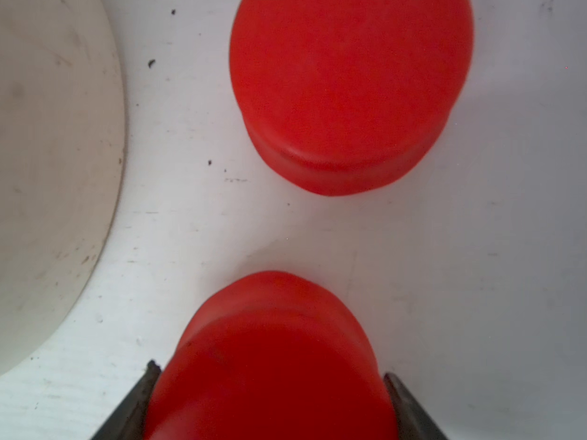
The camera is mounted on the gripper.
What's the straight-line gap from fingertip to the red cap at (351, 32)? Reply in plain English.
The Euclidean distance from the gripper fingertips to the red cap at (351, 32) is 97mm.

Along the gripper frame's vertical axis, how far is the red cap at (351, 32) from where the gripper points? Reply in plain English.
The up/down move of the end effector in its own frame that lines it up with the red cap at (351, 32) is 90mm up.

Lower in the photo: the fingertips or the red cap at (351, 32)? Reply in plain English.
In the photo, the fingertips appear lower than the red cap at (351, 32).

